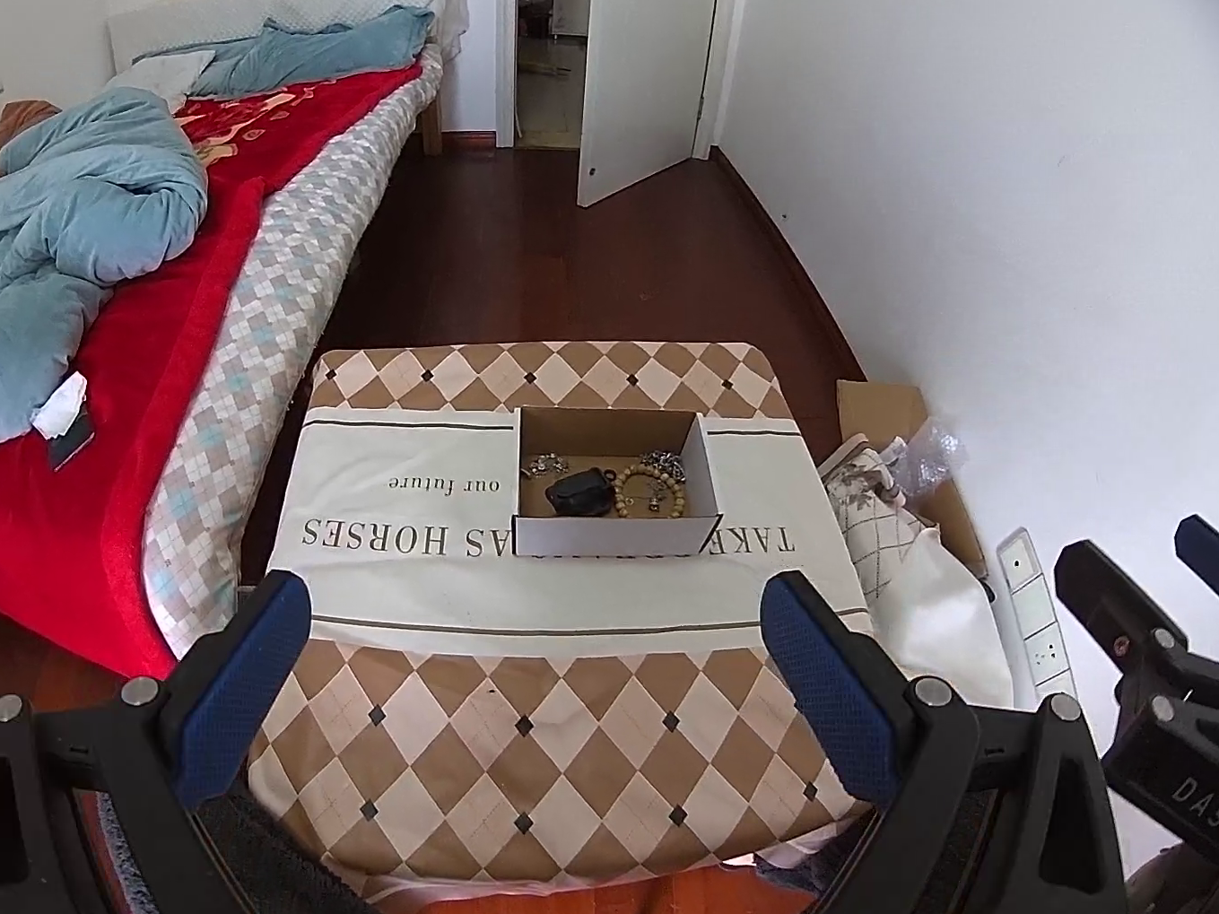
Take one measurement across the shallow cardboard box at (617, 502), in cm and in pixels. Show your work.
Physical size ≈ 14.0 cm
Opposite edges: (616, 555), (619, 410)
Size in pixels = √((619 − 616)² + (555 − 410)²) = 145 px
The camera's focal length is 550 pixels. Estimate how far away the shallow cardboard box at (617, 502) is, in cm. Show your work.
Distance from the camera = focal length × physical size / size in pixels = 550 × 14.0 / 145 = 53.1 cm
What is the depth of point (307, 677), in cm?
40.2
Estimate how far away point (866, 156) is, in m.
1.092
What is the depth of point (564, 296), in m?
1.478
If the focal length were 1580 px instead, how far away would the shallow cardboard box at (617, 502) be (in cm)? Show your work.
Distance from the camera = focal length × physical size / size in pixels = 1580 × 14.0 / 145 = 152.6 cm
